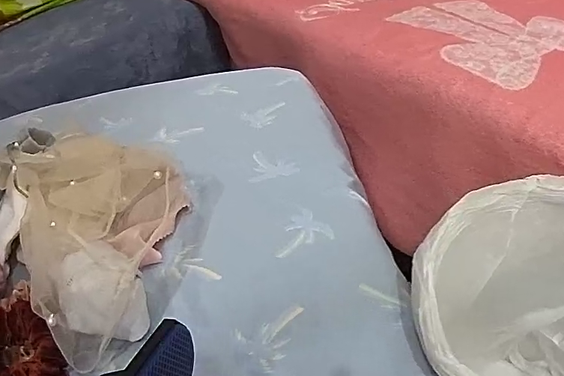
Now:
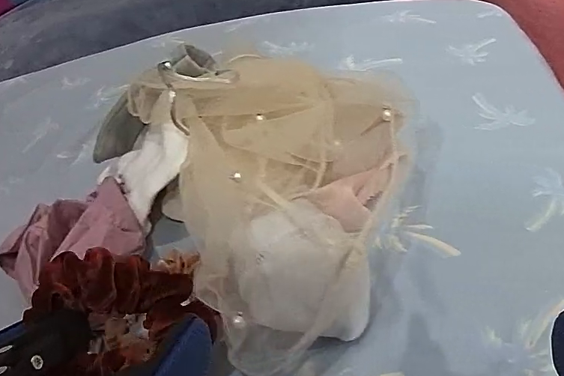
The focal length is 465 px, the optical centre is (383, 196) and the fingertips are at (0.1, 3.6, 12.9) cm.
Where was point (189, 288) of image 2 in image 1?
[28, 305]
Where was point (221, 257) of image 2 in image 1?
[46, 282]
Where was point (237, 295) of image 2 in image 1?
[59, 310]
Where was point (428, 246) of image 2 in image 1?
[199, 273]
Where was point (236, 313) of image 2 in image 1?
[60, 323]
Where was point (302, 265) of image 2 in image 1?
[95, 285]
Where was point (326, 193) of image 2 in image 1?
[122, 237]
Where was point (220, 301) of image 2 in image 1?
[51, 315]
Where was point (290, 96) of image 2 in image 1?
[94, 166]
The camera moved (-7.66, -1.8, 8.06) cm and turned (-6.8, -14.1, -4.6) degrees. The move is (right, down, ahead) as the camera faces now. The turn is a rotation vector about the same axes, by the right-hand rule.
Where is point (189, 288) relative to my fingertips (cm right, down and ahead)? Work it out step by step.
Same point in image 1: (28, 305)
Lens distortion: too large to triangulate
Depth ≈ 18.7 cm
Right of the camera ≈ -8.4 cm
Down from the camera ≈ 4.0 cm
Offset = (right, down, depth) - fingertips = (-8.4, 4.0, 18.7) - (0.1, 3.6, 12.9) = (-8.5, 0.4, 5.8) cm
Between the fingers? no
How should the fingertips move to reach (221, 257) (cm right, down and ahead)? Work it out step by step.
Same point in image 1: (46, 282)
Lens distortion: too large to triangulate
Depth ≈ 18.7 cm
Right of the camera ≈ -6.9 cm
Down from the camera ≈ 2.6 cm
Offset = (right, down, depth) - fingertips = (-6.9, 2.6, 18.7) - (0.1, 3.6, 12.9) = (-7.0, -1.0, 5.8) cm
Between the fingers? no
